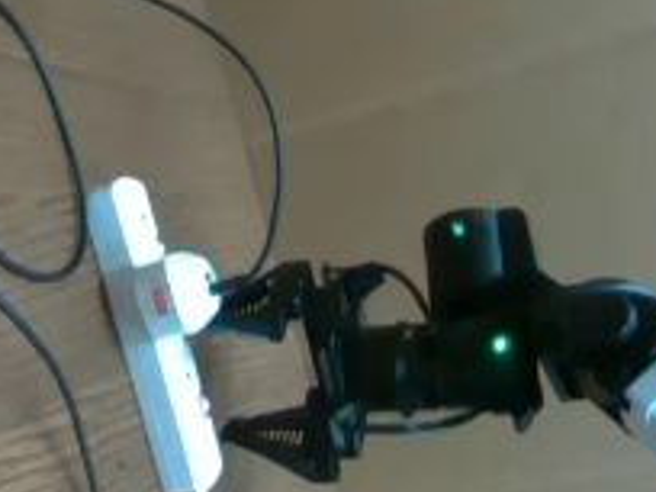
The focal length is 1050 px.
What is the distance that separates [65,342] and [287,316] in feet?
0.494

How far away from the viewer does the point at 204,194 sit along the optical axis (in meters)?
0.890

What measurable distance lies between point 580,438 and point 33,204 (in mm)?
610

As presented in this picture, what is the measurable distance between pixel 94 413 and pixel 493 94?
54.9 centimetres

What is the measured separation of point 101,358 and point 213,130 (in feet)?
1.261

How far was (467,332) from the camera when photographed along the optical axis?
0.666m

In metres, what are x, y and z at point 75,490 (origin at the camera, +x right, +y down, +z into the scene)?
(-0.137, 0.134, 0.555)

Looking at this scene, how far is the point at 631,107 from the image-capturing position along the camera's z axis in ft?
3.249

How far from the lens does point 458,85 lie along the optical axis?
101.3 cm

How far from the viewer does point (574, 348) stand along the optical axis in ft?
2.109

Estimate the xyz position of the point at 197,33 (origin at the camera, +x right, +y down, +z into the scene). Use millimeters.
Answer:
(-126, -203, 999)

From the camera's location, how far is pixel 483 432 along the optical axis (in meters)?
1.031

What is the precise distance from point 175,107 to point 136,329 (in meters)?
0.278

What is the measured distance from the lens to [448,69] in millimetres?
1014

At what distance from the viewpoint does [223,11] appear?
104.5cm

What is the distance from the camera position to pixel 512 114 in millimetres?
1008

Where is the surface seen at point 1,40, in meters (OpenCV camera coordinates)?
(-0.194, -0.124, 0.604)
